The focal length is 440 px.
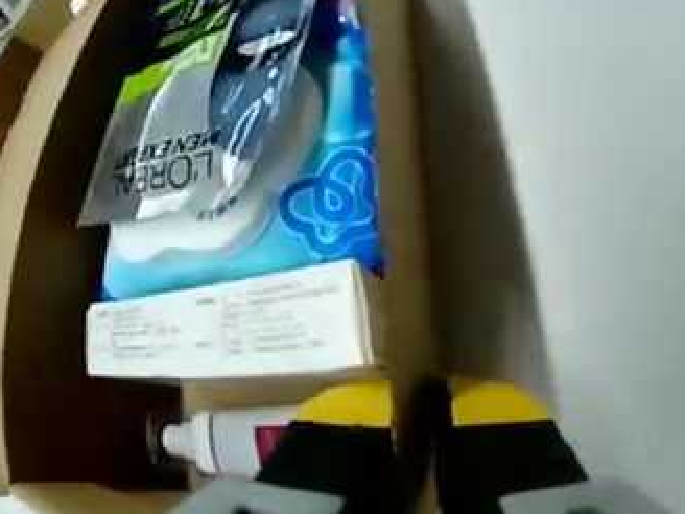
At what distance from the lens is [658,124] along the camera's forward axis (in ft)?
0.461

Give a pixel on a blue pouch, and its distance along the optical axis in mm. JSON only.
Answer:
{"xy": [318, 201], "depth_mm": 147}

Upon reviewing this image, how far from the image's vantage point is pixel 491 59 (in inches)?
7.15

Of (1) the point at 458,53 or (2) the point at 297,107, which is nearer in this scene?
(2) the point at 297,107

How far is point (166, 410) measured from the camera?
19.7cm

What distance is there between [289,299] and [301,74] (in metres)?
0.084

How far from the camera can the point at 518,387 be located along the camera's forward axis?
143mm

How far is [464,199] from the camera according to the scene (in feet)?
0.557

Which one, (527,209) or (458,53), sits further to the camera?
(458,53)

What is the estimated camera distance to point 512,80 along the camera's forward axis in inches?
6.87

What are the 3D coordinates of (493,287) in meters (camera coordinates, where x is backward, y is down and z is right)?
(-0.156, 0.012, 0.055)

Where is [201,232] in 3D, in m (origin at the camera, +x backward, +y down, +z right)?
(-0.155, -0.007, -0.051)

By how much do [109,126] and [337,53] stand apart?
0.125 metres

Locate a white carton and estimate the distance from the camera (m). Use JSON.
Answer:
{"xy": [234, 320], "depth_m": 0.133}

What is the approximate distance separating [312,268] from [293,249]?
22 millimetres

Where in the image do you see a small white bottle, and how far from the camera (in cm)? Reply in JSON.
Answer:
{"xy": [214, 441], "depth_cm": 16.1}

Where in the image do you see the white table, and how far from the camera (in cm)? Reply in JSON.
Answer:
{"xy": [652, 159], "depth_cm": 13.9}

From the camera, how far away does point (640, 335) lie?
12.8 centimetres

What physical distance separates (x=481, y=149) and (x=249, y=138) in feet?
0.308

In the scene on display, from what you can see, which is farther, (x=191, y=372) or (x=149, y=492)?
(x=149, y=492)

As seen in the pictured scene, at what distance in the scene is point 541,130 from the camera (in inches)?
6.41
